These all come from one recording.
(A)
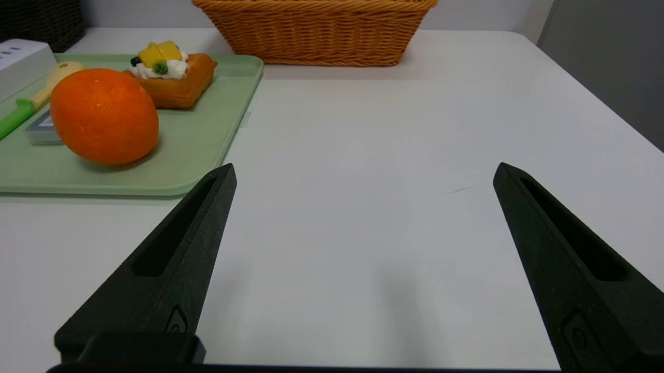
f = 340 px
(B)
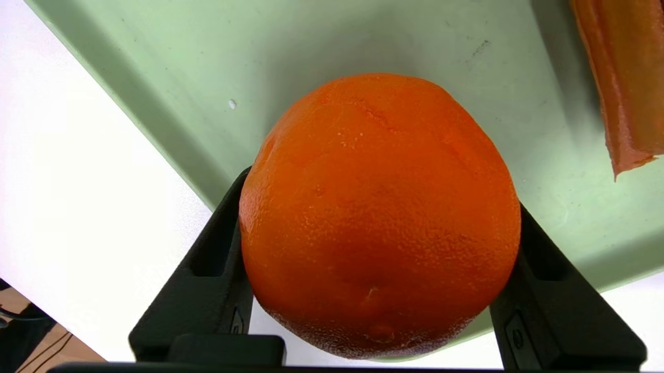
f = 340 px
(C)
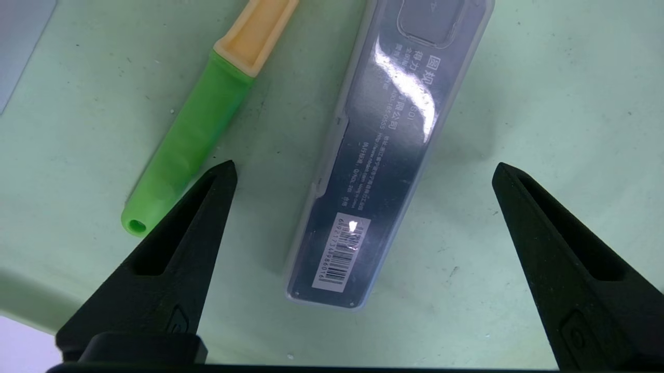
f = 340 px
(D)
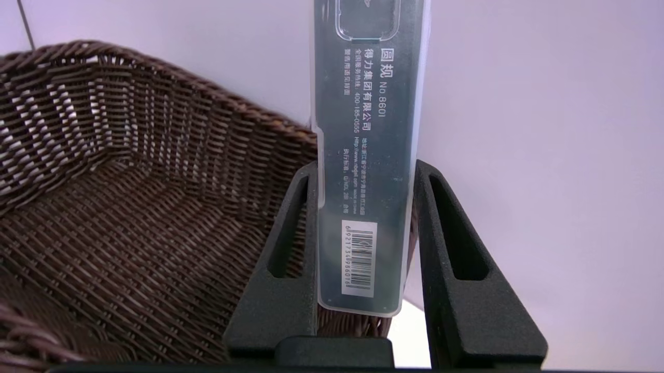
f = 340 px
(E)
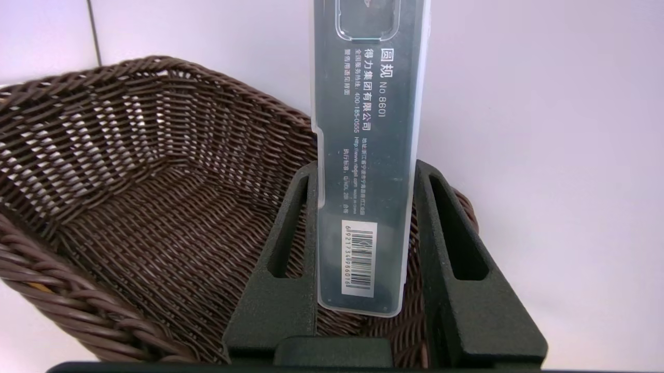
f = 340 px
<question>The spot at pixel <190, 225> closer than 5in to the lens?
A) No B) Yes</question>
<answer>A</answer>
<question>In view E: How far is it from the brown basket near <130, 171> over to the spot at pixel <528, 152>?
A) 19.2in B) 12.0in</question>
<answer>B</answer>
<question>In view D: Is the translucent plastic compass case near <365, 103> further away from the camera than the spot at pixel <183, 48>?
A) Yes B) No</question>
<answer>B</answer>
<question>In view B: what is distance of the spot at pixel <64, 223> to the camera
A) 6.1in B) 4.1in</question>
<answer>A</answer>
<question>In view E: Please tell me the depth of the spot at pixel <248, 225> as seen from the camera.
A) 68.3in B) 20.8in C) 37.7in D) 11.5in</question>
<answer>D</answer>
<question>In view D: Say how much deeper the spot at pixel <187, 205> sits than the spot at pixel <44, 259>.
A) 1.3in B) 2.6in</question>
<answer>B</answer>
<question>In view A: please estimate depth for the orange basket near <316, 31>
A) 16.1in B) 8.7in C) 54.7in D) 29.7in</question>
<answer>A</answer>
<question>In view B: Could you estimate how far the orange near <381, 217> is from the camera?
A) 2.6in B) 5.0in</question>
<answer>A</answer>
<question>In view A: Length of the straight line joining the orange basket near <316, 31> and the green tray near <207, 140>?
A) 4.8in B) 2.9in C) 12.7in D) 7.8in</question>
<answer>D</answer>
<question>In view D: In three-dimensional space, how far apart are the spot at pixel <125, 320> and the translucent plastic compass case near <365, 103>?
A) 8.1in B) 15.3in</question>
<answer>A</answer>
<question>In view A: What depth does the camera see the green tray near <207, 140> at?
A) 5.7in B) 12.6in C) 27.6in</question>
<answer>B</answer>
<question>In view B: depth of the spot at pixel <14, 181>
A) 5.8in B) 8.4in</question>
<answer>A</answer>
